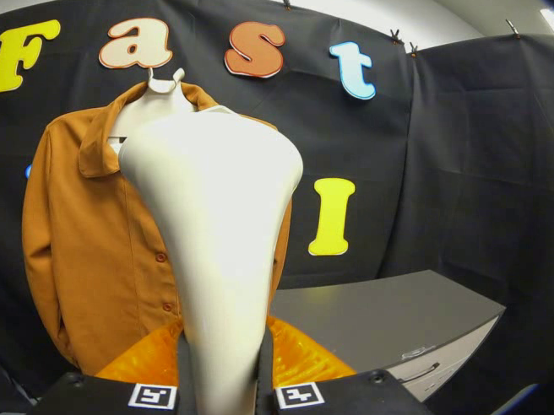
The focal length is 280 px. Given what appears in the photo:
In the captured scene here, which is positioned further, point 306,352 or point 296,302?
point 296,302

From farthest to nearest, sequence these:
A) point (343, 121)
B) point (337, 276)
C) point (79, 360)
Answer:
point (337, 276), point (343, 121), point (79, 360)

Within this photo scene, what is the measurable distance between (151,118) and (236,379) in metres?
0.39

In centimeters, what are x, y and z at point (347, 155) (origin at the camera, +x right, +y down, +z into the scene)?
(25.2, -20.4, 93.4)

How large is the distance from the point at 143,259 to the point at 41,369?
104.7cm

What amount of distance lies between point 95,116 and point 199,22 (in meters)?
0.63

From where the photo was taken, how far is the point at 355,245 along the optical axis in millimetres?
1023

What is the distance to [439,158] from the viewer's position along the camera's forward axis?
96.1 cm

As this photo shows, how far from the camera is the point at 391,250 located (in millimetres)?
1097

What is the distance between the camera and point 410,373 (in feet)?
1.07

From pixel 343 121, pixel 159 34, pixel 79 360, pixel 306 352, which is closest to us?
pixel 306 352

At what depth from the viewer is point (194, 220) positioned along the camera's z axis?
10.6 cm

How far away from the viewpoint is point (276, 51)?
77.2cm

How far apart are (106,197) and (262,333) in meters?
0.33

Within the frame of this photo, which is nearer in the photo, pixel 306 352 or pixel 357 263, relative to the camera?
pixel 306 352

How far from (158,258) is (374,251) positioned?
3.017 feet

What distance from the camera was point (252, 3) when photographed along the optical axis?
71.5 centimetres

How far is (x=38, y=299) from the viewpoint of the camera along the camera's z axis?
0.29m

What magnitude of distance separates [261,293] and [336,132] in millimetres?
890

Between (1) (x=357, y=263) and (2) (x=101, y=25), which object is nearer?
(2) (x=101, y=25)

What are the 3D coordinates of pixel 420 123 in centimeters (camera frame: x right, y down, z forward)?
(62.4, -39.0, 100.6)

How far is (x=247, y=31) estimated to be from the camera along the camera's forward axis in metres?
0.72

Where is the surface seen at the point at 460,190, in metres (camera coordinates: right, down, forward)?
(0.725, -0.068, 0.903)
